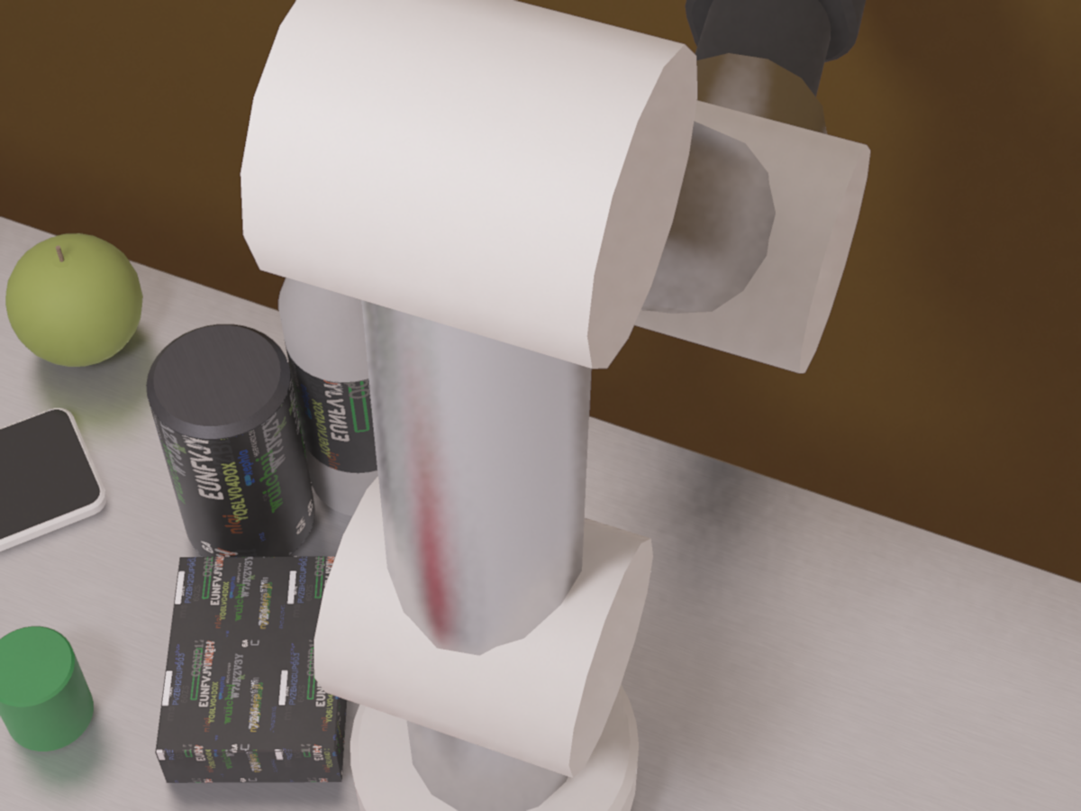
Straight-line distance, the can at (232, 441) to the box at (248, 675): 0.11 meters.
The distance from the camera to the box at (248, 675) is 0.90 meters.
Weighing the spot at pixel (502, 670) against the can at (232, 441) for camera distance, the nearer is the spot at pixel (502, 670).
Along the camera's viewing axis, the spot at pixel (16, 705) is 0.88 meters out.
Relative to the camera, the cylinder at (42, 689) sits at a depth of 0.88 meters.
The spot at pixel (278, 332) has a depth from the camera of 1.06 meters.
